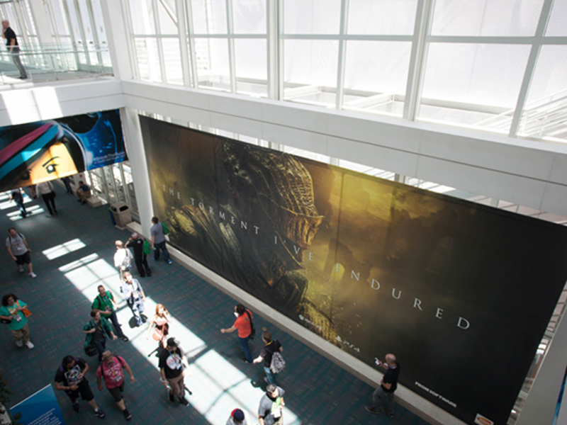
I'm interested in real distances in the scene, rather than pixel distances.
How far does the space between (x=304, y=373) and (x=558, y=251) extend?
16.8ft

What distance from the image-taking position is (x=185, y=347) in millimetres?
8281

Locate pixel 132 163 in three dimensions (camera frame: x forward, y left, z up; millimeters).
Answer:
(11344, 4627, 1485)

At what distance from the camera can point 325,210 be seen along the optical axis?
22.7ft

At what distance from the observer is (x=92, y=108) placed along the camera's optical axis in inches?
389

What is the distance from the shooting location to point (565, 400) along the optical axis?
3.70m

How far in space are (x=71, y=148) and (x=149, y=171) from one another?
6.88ft

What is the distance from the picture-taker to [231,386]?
7.39 meters

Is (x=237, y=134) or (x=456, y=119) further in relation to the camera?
(x=237, y=134)

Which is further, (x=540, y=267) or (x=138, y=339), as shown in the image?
(x=138, y=339)

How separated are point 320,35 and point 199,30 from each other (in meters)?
3.39

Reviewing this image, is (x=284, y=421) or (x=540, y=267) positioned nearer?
(x=540, y=267)

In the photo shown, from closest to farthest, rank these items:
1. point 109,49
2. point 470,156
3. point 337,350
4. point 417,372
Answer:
point 470,156, point 417,372, point 337,350, point 109,49

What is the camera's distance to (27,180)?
374 inches

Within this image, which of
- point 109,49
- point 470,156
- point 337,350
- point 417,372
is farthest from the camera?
point 109,49

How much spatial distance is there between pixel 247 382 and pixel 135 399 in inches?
85.1

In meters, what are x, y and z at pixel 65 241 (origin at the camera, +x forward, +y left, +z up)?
(12.48, 7.33, -0.97)

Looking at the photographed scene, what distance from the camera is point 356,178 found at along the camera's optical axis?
625 centimetres

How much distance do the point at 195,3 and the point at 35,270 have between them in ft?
28.8

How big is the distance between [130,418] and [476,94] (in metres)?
7.74

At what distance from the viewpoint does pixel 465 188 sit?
491 cm

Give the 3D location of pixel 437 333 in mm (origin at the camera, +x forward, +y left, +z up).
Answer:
(6082, -2527, -1993)

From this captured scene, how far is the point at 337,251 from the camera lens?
704 centimetres
